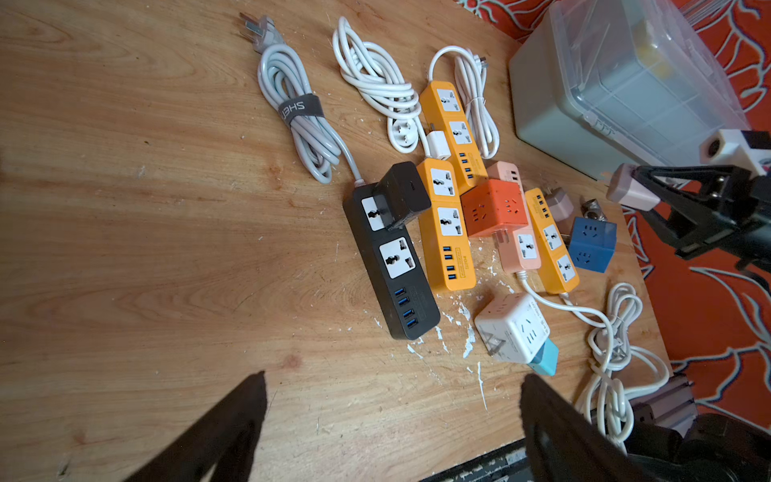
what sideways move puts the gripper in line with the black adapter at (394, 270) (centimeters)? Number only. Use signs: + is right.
+0.6
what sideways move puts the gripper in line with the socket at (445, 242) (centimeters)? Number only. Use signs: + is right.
+6.8
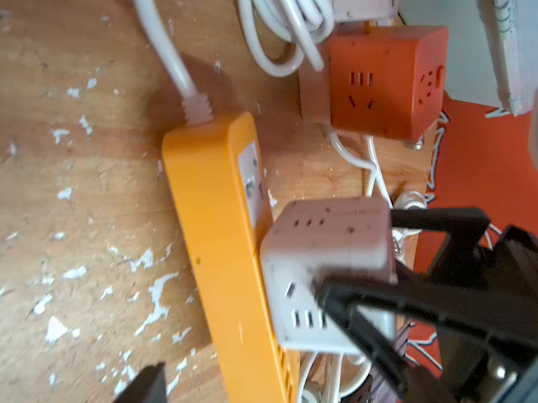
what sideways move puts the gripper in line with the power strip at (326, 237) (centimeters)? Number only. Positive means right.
+2.1
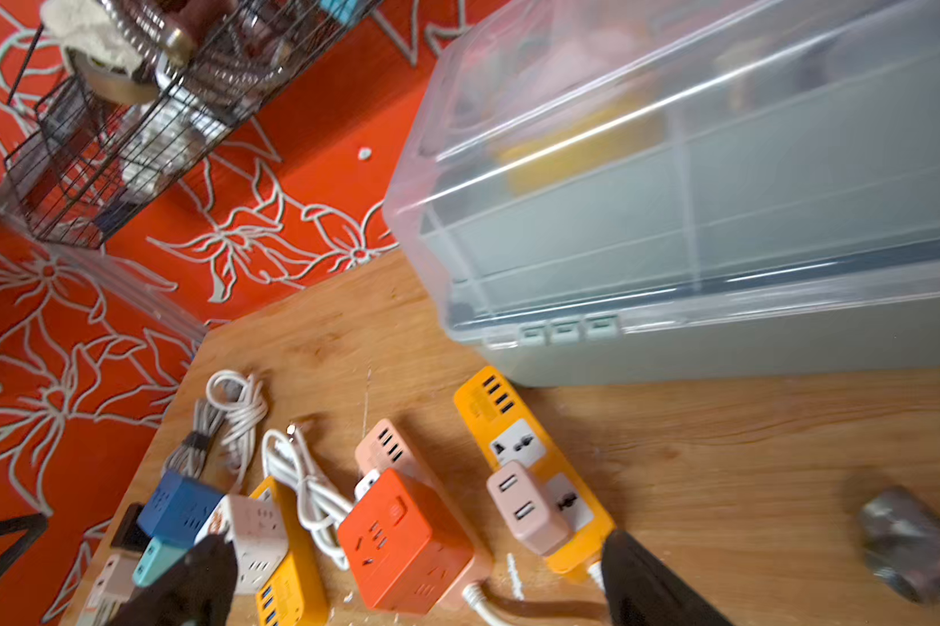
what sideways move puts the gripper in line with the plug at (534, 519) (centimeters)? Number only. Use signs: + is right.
+6.6
